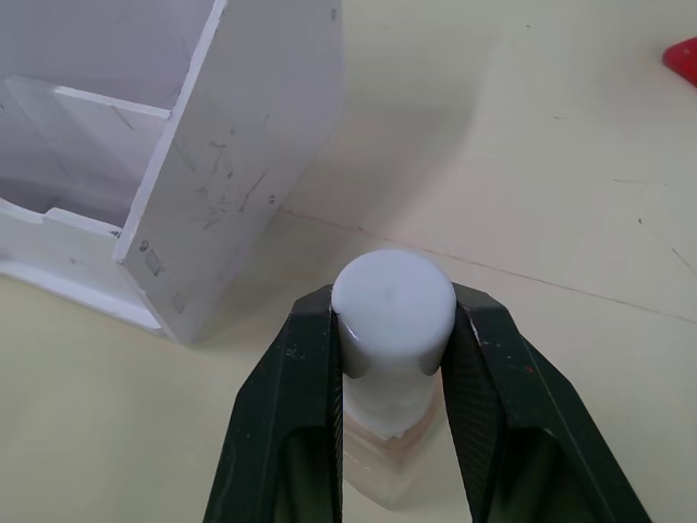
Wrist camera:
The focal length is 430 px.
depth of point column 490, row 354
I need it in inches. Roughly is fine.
3
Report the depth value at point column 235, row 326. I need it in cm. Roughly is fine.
20
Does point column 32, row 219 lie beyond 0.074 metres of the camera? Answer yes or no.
Yes
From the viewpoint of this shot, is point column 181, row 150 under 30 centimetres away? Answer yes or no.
Yes
